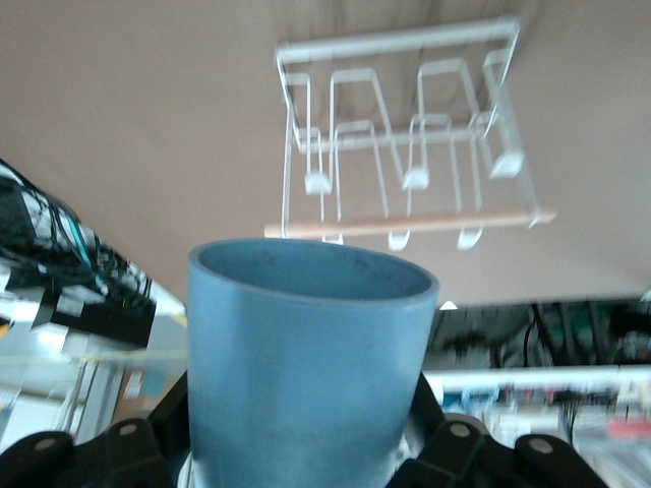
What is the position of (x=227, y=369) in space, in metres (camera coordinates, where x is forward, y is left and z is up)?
(0.104, 0.027, -0.032)

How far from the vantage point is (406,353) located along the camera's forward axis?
110mm

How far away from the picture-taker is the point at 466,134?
48.3cm

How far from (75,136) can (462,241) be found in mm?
478

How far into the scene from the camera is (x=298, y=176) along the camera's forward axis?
0.556 meters

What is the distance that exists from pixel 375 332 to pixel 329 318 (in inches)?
0.54

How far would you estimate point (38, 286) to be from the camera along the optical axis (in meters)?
0.811

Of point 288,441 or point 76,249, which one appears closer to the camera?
point 288,441

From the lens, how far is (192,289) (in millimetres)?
110

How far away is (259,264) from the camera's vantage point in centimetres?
15.1

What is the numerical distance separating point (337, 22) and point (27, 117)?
37.8 cm

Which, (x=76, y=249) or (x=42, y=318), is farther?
(x=42, y=318)

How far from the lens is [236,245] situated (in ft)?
0.466

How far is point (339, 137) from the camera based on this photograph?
0.486 metres

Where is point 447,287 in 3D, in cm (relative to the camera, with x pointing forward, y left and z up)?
(89.1, -26.8, -8.8)

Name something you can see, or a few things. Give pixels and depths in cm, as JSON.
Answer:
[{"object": "cup holder", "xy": [407, 141], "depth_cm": 49.4}]

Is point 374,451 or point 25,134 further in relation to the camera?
point 25,134

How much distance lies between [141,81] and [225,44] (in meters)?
0.107
